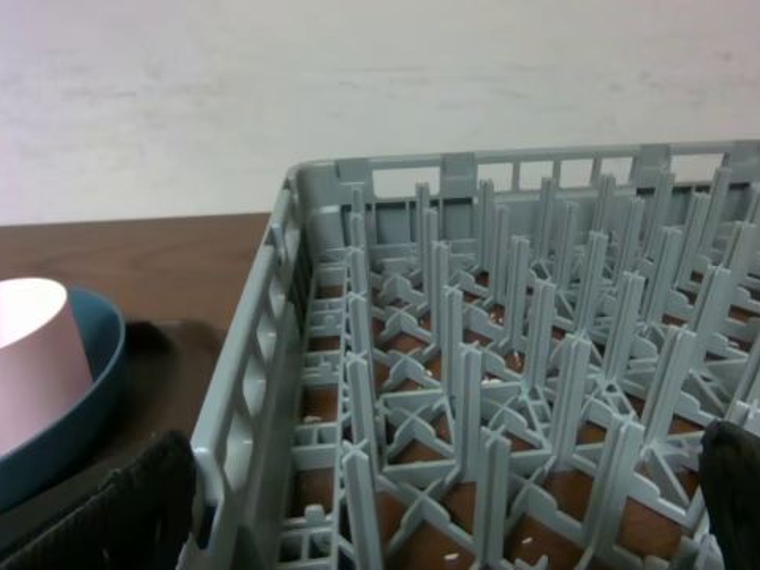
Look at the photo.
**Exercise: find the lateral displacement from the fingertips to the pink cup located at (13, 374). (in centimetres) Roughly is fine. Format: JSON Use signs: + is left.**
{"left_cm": 21}

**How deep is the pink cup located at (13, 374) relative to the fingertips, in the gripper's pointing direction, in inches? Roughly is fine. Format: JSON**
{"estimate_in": 5}

